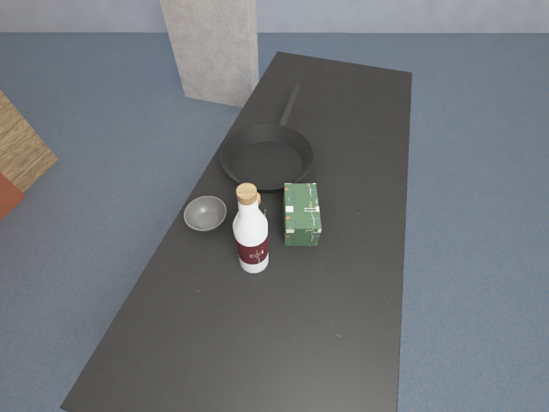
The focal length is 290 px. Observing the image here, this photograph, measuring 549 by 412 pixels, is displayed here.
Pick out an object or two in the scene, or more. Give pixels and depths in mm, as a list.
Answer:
- bowl (205, 213): 675 mm
- bottle (250, 231): 472 mm
- box (301, 214): 593 mm

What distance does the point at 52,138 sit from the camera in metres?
1.796

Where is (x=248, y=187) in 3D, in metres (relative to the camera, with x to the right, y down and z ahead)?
(-0.039, -0.028, 0.429)

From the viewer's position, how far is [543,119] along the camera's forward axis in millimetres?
1948

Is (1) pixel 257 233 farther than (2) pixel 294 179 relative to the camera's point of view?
No

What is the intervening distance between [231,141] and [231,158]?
0.148 ft

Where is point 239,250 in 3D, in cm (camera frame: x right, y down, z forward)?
(-6.6, 8.2, 53.6)

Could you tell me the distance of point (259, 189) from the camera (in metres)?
0.667

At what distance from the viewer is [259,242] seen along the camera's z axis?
1.639 ft

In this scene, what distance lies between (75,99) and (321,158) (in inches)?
81.20

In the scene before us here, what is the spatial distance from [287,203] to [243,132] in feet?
0.965

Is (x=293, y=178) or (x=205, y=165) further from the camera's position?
(x=205, y=165)

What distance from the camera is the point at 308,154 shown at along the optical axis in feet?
2.486

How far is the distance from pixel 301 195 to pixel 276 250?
0.427 feet

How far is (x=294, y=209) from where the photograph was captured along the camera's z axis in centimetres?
60.0

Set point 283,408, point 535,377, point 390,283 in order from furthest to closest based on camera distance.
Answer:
1. point 535,377
2. point 390,283
3. point 283,408

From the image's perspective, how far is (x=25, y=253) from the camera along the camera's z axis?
4.370 ft

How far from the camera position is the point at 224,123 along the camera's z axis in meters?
1.892
